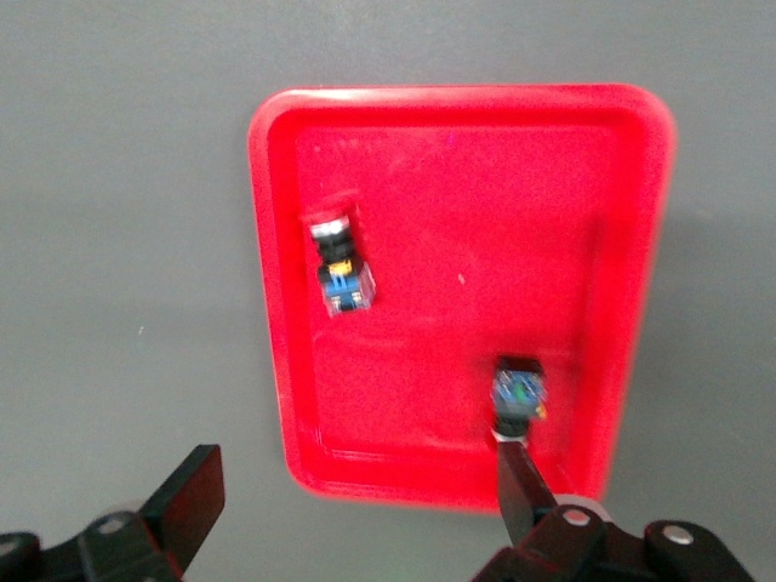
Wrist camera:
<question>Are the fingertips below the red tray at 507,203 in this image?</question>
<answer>Yes.</answer>
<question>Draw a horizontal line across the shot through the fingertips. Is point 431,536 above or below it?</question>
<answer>Point 431,536 appears below the fingertips in the shot.</answer>
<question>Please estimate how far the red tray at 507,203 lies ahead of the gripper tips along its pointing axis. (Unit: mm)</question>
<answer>The red tray at 507,203 is 172 mm ahead.</answer>
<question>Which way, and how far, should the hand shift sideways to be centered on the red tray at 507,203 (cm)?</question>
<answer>That's 9.0 cm to the right.</answer>
